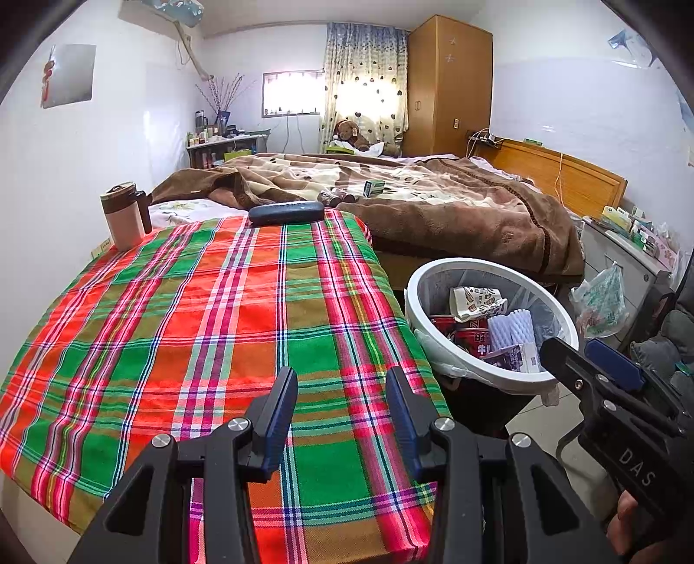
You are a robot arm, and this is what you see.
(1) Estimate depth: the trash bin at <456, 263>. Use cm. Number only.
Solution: 37.6
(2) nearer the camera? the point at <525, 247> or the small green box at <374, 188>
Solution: point at <525, 247>
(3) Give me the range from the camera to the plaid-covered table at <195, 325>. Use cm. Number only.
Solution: 24.9
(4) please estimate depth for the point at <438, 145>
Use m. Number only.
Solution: 1.785
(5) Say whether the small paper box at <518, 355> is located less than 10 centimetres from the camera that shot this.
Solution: No.
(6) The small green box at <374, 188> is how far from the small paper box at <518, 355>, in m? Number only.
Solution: 0.816
